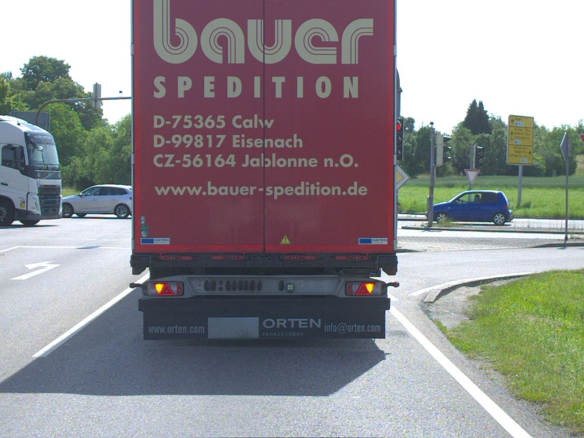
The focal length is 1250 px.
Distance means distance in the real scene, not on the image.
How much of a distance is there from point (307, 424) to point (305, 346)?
398cm

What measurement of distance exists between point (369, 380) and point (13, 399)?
9.61ft

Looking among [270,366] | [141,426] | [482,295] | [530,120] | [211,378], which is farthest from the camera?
[530,120]

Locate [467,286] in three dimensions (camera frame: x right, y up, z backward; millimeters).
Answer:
(2752, -1054, -19617)

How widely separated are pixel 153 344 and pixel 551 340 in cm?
393

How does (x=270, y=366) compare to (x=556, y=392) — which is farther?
(x=270, y=366)

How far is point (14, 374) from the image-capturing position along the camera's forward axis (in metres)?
10.5

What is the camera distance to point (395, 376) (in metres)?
10.6

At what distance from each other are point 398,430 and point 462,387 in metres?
1.89

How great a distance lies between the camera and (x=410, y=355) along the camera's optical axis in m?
11.9

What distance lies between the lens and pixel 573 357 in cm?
1126

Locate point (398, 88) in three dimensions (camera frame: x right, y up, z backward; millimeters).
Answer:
(1012, 1228, -11852)

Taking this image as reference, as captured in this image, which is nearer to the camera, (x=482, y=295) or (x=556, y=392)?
(x=556, y=392)

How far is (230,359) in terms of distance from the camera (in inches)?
452

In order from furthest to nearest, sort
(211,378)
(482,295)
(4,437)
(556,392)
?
(482,295), (211,378), (556,392), (4,437)

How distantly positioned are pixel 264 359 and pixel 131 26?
3.38m

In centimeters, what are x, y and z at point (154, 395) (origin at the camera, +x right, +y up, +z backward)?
(-104, -133, -949)

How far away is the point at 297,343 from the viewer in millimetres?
12246

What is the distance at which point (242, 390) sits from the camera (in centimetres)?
978

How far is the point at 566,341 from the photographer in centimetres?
1318

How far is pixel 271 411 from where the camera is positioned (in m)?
8.72

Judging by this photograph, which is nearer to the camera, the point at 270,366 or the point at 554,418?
the point at 554,418

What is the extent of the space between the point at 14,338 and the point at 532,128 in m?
54.3
